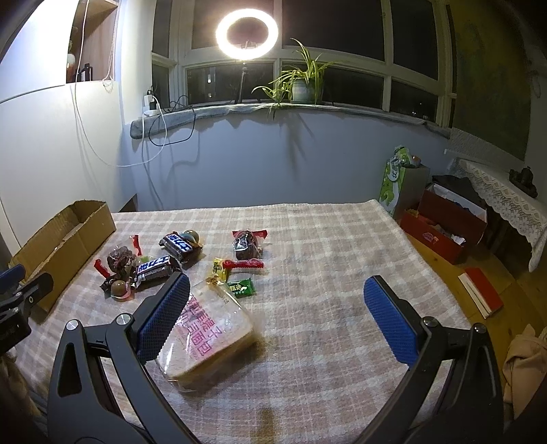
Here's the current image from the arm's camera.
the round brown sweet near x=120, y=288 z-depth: 220 mm
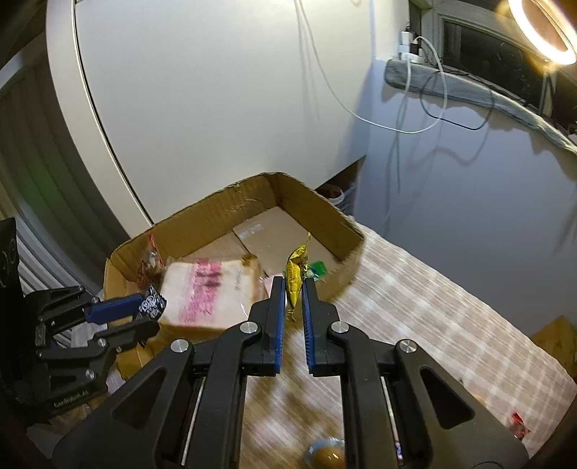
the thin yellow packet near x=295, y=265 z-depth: 121 mm
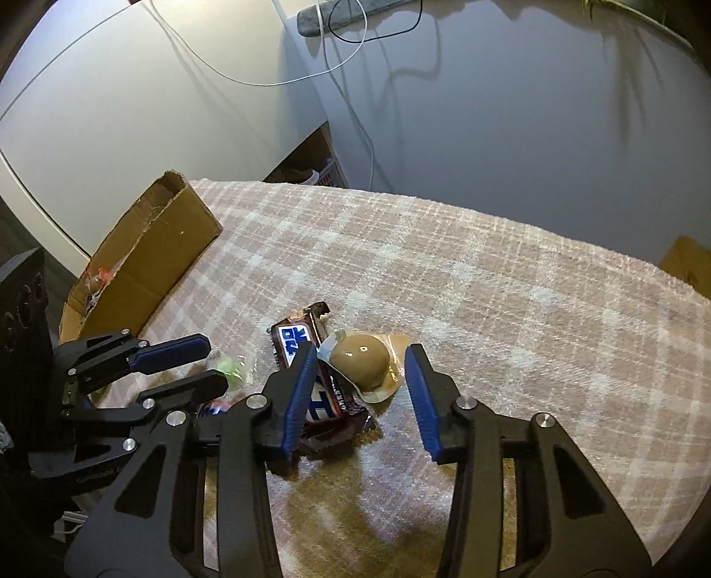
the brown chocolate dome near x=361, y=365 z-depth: 114 mm
